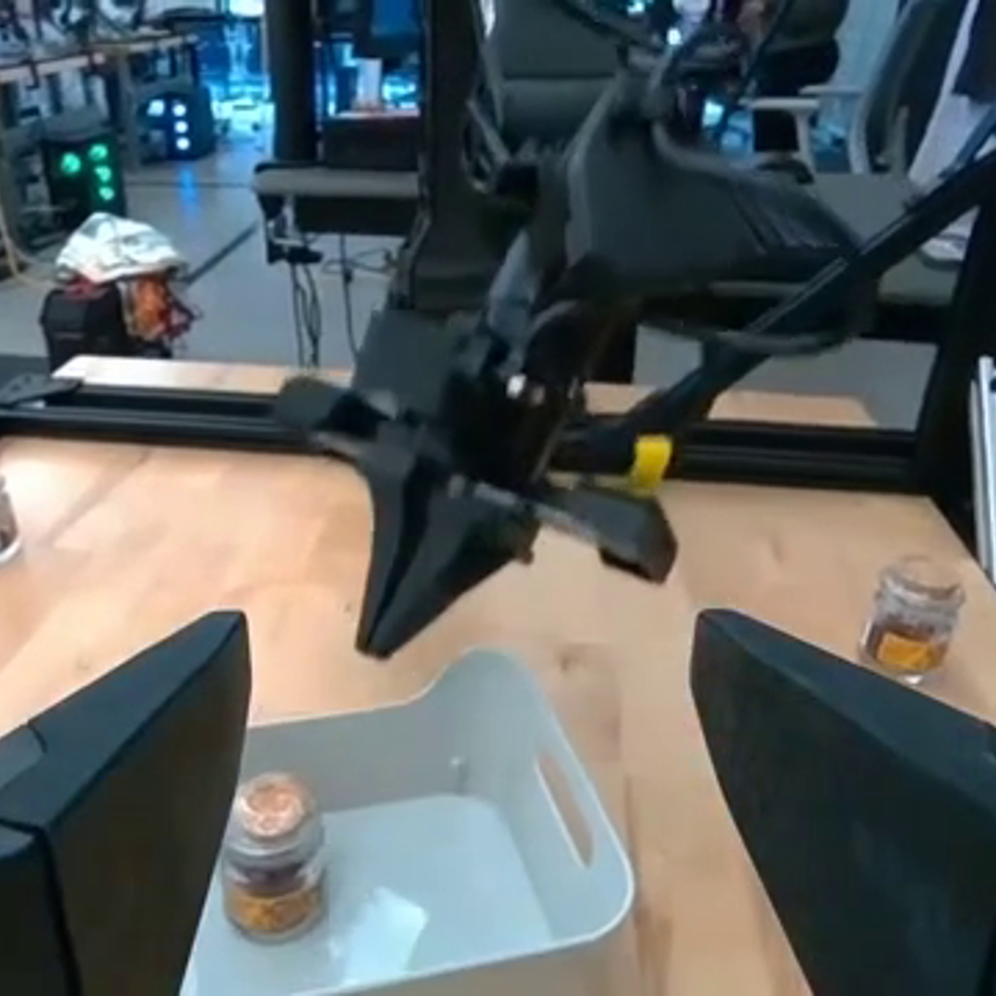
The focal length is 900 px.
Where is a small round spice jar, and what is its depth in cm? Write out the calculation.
Pixel: (272, 859)
Edge pixels: (269, 776), (275, 939)
Size in the image = sqrt((275 - 269)**2 + (939 - 776)**2) = 163 px
Real size ~ 6.3 cm
Distance from the camera = focal length * real size / size in the image = 900 * 6.3 / 163 = 34.8 cm
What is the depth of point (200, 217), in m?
4.62
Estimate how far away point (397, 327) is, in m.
0.33
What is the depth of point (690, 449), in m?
0.67
